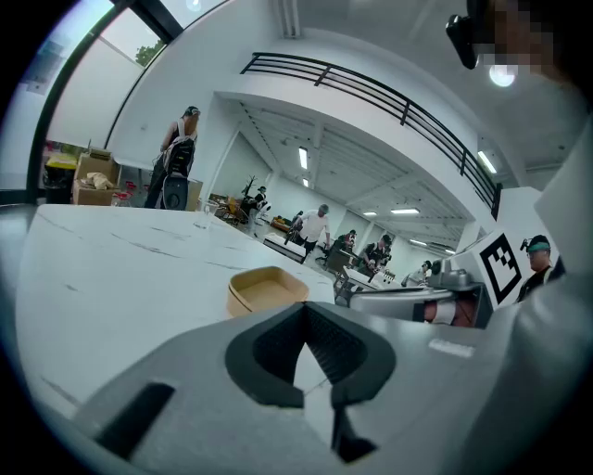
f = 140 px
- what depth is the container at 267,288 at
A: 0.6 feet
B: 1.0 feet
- B
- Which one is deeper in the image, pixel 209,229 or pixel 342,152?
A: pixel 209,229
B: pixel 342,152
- B
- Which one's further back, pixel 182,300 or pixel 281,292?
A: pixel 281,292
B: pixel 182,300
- A
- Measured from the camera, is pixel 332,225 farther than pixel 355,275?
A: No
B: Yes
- B
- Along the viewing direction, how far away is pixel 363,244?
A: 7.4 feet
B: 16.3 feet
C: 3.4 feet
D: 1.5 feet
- B
